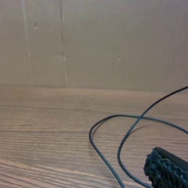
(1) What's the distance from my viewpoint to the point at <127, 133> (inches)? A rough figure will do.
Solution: 16in
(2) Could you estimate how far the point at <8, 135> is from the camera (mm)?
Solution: 383mm
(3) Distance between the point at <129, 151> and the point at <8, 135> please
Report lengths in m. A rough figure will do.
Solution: 0.28m
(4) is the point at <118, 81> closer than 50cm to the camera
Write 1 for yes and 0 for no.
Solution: 0
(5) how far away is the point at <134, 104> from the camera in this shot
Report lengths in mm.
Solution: 534mm
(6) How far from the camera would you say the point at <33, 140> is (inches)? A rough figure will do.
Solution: 15in
